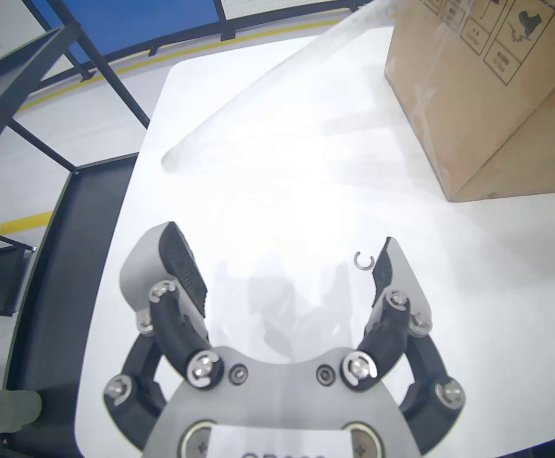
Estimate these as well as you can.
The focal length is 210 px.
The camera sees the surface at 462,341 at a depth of 15.4 centimeters.
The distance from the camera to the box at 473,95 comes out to 15.4 centimeters.
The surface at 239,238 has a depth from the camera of 22.1 centimeters.
